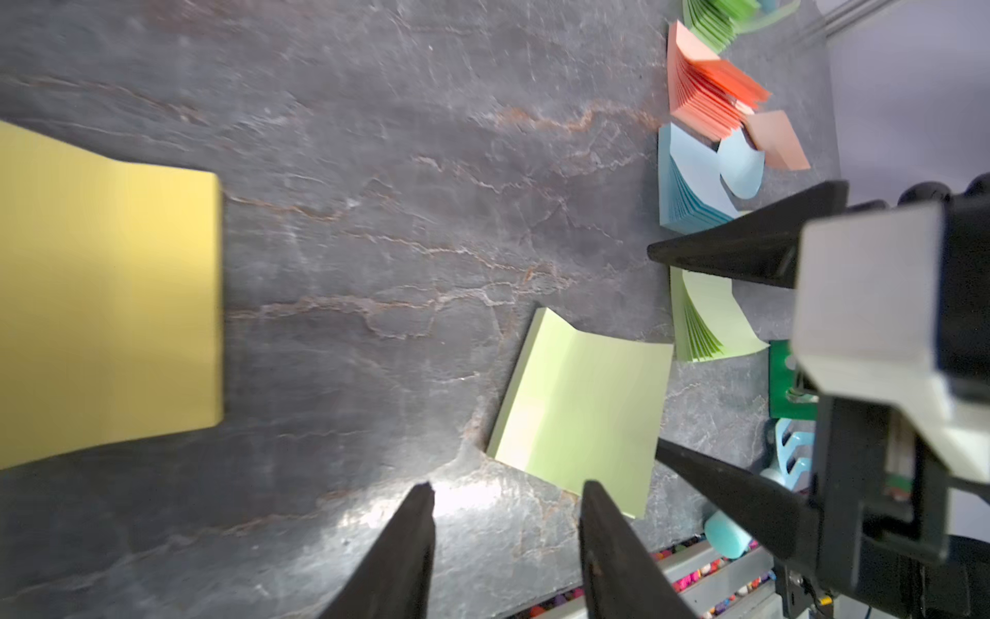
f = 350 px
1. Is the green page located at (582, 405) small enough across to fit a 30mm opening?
no
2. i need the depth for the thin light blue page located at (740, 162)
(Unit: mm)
Somewhere near 353mm.
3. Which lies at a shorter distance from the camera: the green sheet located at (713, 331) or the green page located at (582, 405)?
The green page, it seems.
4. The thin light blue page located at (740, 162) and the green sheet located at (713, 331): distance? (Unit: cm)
roughly 21.0cm
